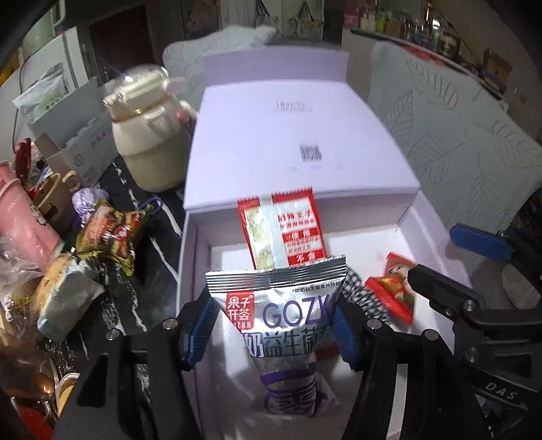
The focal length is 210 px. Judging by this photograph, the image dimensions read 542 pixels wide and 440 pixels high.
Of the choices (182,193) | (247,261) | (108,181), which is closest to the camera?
(247,261)

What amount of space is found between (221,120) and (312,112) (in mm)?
104

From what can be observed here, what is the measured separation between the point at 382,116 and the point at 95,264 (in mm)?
527

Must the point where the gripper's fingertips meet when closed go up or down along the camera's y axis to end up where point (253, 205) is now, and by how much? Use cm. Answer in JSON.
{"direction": "up", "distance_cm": 5.2}

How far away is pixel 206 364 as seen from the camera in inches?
4.96

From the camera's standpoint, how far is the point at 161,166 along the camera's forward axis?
8.37 inches

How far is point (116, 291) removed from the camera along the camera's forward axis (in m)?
0.173

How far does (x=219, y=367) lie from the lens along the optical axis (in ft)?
0.442

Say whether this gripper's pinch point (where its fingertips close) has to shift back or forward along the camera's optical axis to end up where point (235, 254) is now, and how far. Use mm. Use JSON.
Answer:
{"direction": "forward", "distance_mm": 61}

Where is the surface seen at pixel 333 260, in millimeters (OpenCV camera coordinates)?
(31, 15, 96)

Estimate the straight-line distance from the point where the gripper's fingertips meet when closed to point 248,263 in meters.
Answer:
0.058

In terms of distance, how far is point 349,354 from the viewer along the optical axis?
6.9 cm

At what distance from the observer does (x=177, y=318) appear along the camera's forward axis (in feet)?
0.263

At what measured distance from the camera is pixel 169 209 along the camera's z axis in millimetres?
237

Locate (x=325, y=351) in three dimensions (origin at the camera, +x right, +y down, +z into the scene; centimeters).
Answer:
(4.2, 9.3, 13.4)

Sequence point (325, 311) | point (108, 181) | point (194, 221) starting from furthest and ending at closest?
point (108, 181), point (194, 221), point (325, 311)

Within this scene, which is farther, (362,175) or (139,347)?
(362,175)

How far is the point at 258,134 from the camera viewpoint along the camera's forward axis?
189 millimetres

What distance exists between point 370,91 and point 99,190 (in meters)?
0.513

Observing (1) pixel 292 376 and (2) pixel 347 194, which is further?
(2) pixel 347 194

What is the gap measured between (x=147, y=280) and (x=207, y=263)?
73mm

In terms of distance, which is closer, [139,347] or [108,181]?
[139,347]

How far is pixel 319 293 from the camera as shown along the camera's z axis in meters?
0.092

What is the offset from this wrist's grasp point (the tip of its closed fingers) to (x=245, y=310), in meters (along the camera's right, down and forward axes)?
(-0.011, 0.004, -0.039)

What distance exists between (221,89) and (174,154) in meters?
0.119

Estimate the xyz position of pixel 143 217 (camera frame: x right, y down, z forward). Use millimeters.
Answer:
(-140, -13, 200)

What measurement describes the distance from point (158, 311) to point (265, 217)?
0.134 m
